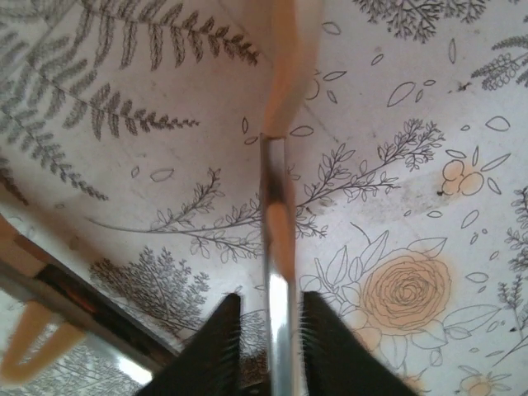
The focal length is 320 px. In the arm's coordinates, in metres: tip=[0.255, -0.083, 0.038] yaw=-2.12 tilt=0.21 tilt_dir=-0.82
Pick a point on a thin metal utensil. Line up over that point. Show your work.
Thin metal utensil: pixel (274, 189)
Where the gripper would land: (267, 268)
Error right in the image ≈ 0.003 m
Error up in the image ≈ 0.030 m
Image right, in the arm's axes = (cos(yaw), sin(yaw)) = (cos(-2.12), sin(-2.12)) = (-0.522, -0.853)
Image up, in the arm's axes = (-sin(yaw), cos(yaw)) = (0.853, -0.522)
Move = error right × image right + error up × image up = 0.003 × (-0.522, -0.853) + 0.030 × (0.853, -0.522) = (0.024, -0.018) m
Goal = tip + move = (0.255, -0.083) + (0.024, -0.018) = (0.279, -0.101) m
Length of the move = √(0.024² + (-0.018)²) = 0.030 m
Lined up before the move (within 0.02 m)? 0.030 ≥ 0.02, so no
